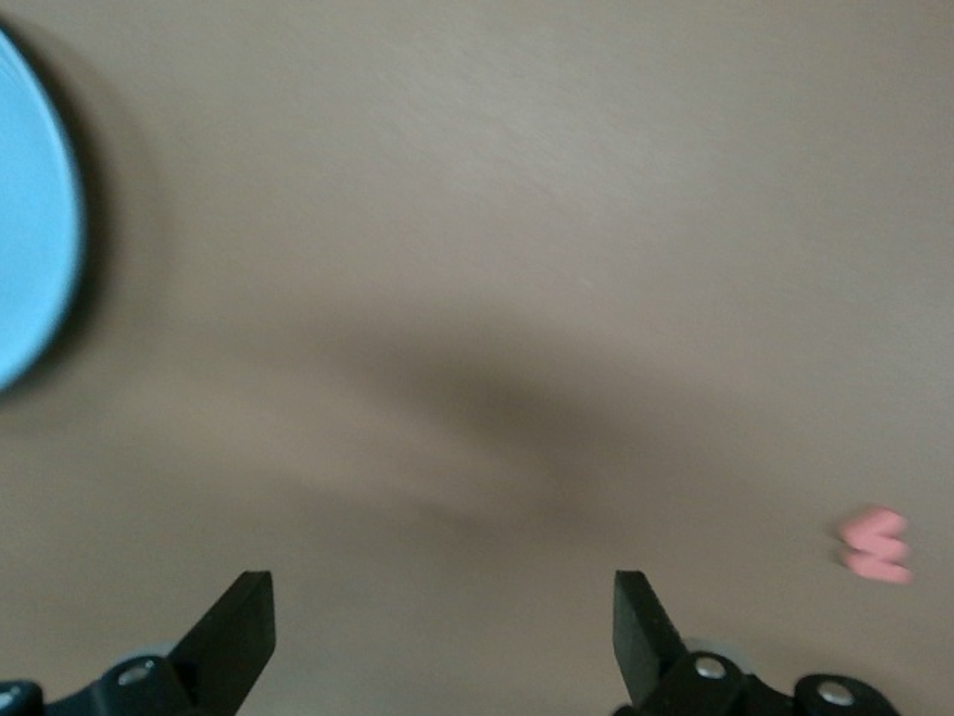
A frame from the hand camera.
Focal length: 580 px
State whether the blue plate located at (30, 224) appears left or right of the gripper. -> Left
how far in front of the tool tip is the blue plate located at (30, 224), along the approach -> 103 millimeters
